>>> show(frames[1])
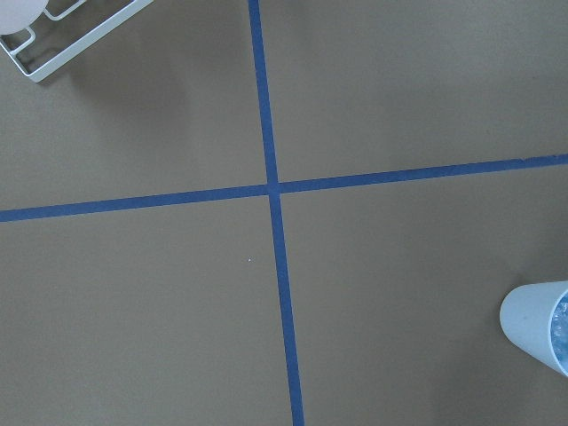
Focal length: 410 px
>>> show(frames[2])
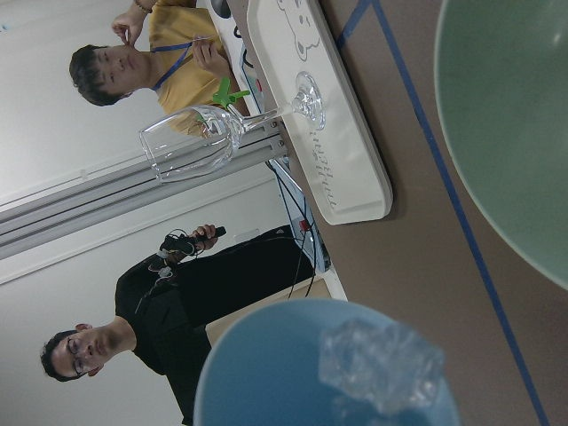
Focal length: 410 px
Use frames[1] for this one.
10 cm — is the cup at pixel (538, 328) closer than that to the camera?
Nope.
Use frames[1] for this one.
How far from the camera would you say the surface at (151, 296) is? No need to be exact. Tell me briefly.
Estimated at 37 cm.
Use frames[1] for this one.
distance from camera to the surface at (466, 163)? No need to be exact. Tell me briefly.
Roughly 38 cm from the viewpoint.
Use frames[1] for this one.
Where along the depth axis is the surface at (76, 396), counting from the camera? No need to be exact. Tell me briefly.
About 36 cm.
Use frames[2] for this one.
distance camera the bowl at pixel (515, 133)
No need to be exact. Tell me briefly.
I'd say 18 cm.
